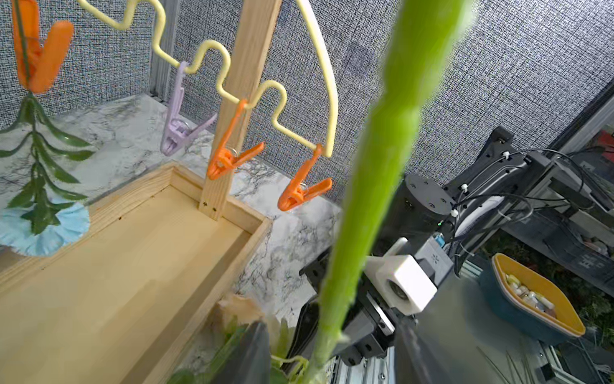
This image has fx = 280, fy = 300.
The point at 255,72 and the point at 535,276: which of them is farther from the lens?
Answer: The point at 535,276
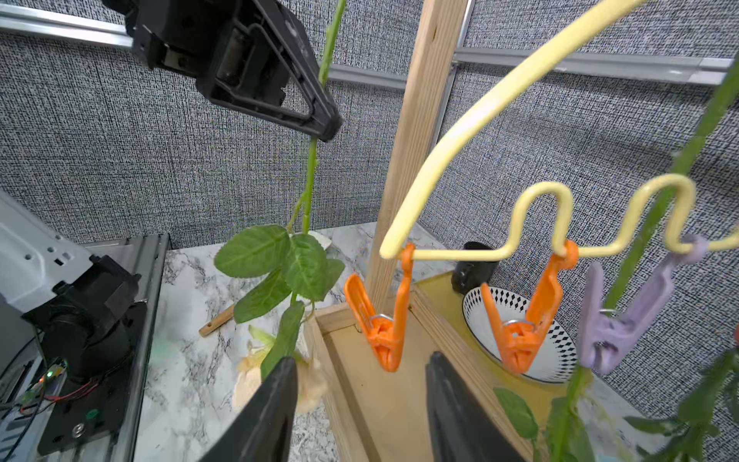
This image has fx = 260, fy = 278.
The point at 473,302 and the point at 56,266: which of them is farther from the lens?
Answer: The point at 473,302
